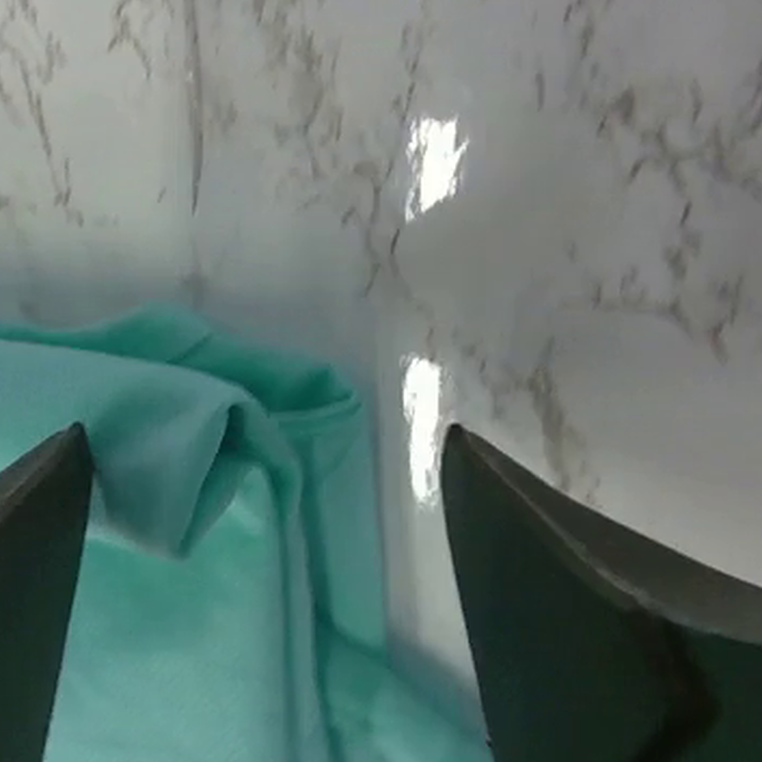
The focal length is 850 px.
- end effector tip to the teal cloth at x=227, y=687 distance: 49 mm
